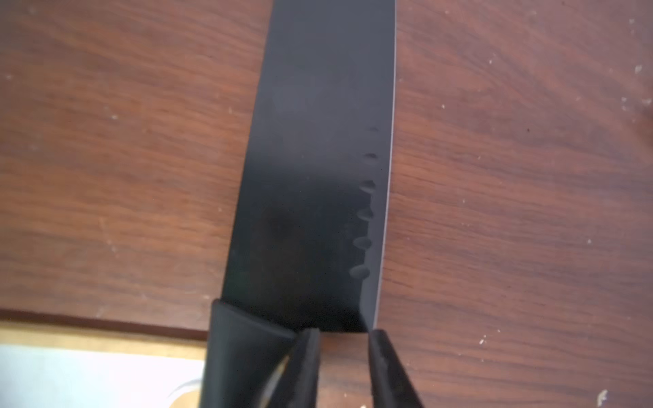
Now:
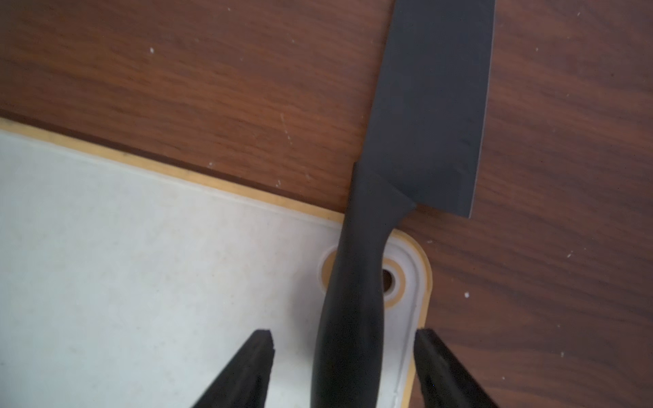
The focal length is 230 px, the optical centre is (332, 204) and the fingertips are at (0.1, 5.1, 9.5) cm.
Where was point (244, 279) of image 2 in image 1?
out of view
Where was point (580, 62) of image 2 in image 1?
[493, 118]
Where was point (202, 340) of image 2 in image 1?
out of view
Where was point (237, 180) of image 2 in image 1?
[35, 318]
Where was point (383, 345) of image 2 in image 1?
out of view
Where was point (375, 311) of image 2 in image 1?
out of view
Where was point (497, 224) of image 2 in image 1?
[399, 319]
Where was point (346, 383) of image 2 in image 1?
out of view
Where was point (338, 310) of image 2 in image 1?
out of view
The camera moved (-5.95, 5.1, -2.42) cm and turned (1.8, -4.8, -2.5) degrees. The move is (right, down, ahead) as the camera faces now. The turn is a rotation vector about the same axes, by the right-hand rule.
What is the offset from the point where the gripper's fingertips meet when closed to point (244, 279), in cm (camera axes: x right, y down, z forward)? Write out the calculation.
Match in image 1: out of view, so can't triangulate
Estimated depth ~ 11.5 cm
Right of the camera ~ -4.5 cm
Down from the camera ~ 3.5 cm
Offset = (right, down, depth) - fingertips = (-4.5, 3.5, 11.5) - (0.1, 5.1, 9.5) = (-4.6, -1.6, 2.0) cm
Is that point where the fingertips would close? no
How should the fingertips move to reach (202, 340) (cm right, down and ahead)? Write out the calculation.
Match in image 1: out of view, so can't triangulate
Estimated depth ~ 11.1 cm
Right of the camera ~ -6.3 cm
Down from the camera ~ 6.1 cm
Offset = (right, down, depth) - fingertips = (-6.3, 6.1, 11.1) - (0.1, 5.1, 9.5) = (-6.4, 1.0, 1.6) cm
Is that point where the fingertips would close? no
